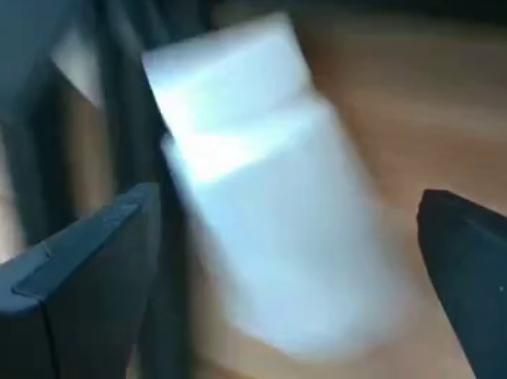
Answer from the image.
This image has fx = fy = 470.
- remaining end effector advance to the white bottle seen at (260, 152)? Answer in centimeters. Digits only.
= 0.6
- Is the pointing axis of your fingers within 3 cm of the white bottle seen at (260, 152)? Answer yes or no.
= Yes
